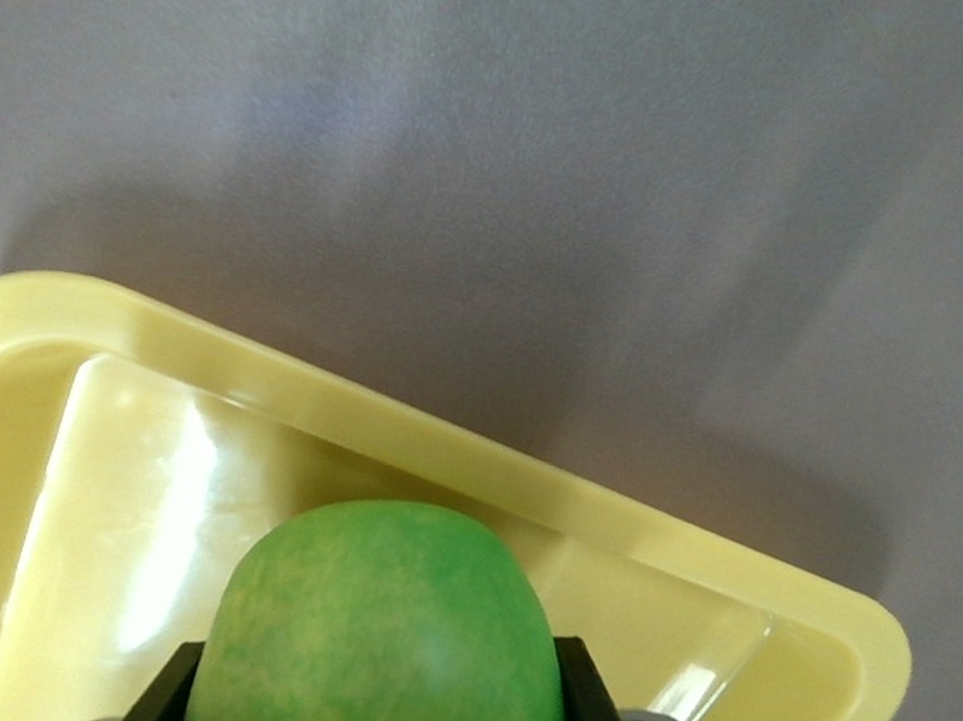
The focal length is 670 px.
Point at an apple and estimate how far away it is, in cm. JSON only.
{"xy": [378, 682], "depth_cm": 11.4}
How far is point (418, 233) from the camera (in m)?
0.158
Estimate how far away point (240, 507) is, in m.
0.179
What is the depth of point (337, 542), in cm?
13.5
